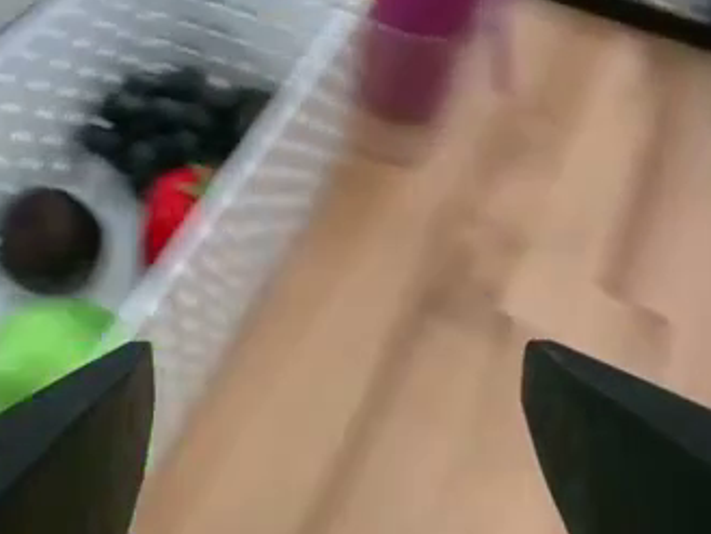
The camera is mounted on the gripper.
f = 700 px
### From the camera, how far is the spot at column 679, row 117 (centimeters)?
The distance between the lens and the spot at column 679, row 117 is 52.8 cm.

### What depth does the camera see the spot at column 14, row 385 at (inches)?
In this image, the depth of the spot at column 14, row 385 is roughly 10.2 in.

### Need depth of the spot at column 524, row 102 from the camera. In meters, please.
The spot at column 524, row 102 has a depth from the camera of 0.520 m.

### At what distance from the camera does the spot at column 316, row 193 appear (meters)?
The spot at column 316, row 193 appears at a camera distance of 0.432 m.

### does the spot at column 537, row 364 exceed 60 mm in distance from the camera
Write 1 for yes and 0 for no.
1

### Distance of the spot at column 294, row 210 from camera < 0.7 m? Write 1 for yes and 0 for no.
1

